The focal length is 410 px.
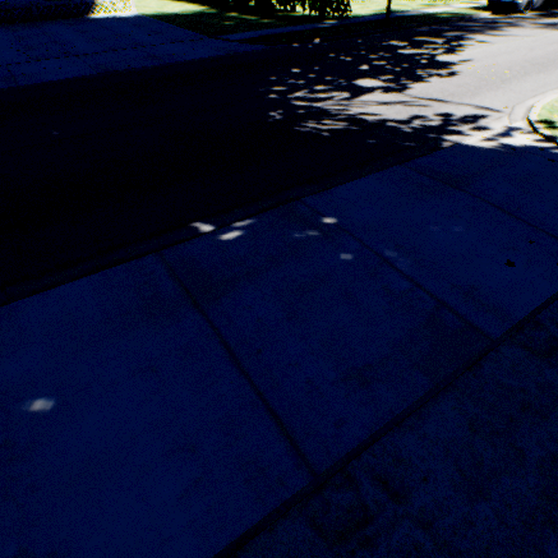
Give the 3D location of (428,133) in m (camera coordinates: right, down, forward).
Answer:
(2.97, -2.90, 7.73)

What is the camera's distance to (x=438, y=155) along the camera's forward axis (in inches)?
274

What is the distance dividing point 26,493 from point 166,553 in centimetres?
111

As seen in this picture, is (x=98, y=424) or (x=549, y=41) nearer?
(x=98, y=424)

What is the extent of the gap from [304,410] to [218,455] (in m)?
0.74

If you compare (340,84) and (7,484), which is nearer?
(7,484)

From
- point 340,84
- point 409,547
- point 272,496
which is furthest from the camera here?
point 340,84

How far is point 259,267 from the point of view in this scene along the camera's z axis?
4.76m

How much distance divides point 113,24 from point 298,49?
10948 millimetres

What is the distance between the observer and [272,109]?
9036mm

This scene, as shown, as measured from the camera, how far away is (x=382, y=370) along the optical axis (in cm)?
374

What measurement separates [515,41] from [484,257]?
1417 cm

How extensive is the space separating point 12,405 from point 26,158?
550 cm

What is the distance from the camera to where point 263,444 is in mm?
3289

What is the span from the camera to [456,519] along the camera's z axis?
2.89 meters

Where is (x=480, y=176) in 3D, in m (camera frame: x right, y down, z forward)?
(3.22, -1.64, 6.26)

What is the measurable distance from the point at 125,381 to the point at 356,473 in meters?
2.05

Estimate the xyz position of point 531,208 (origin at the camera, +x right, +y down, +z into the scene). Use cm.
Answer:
(355, -100, 555)

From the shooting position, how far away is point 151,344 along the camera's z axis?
398cm

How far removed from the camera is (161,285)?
15.2 feet

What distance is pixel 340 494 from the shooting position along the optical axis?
3.03 metres

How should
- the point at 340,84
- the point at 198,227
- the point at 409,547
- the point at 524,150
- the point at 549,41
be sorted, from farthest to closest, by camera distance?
the point at 549,41 → the point at 340,84 → the point at 524,150 → the point at 198,227 → the point at 409,547

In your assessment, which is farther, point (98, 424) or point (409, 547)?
point (98, 424)
